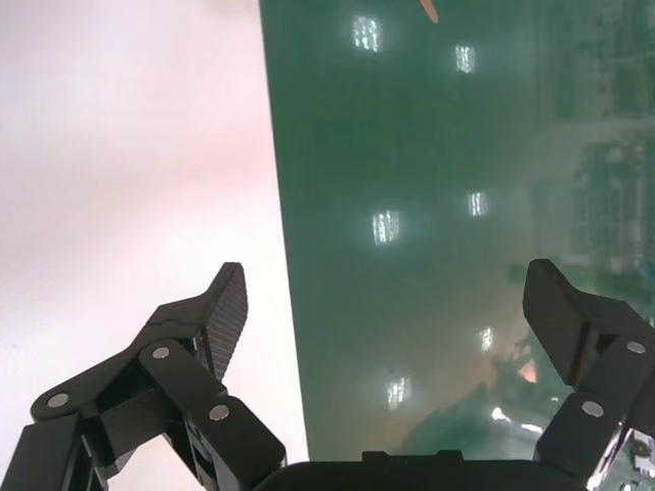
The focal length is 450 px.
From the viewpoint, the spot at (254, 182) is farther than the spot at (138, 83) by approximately 5.9 cm.
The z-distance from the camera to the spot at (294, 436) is 37.8 cm.
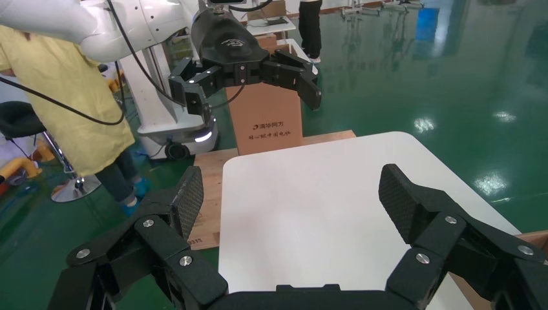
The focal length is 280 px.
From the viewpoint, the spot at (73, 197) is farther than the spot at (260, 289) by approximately 163.5 cm.
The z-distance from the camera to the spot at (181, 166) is 228.2 cm.
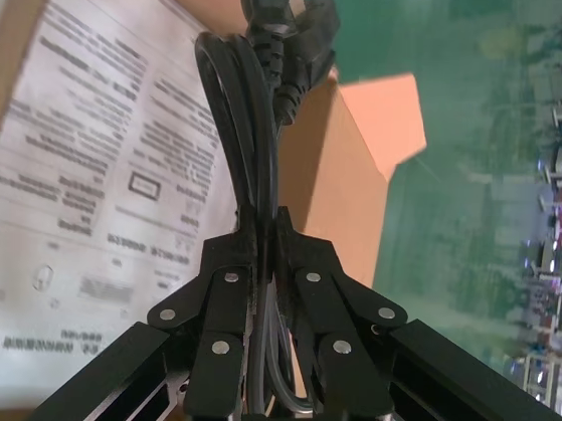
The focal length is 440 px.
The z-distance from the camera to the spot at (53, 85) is 18.0 cm.
